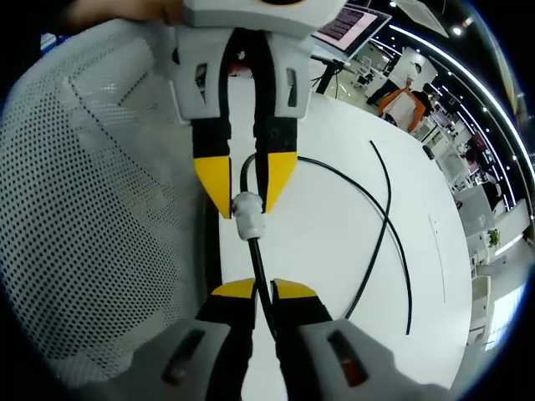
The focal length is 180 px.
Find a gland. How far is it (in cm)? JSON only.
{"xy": [248, 214], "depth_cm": 10.9}
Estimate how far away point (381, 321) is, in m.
0.188
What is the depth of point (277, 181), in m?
0.112
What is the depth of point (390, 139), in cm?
49.5
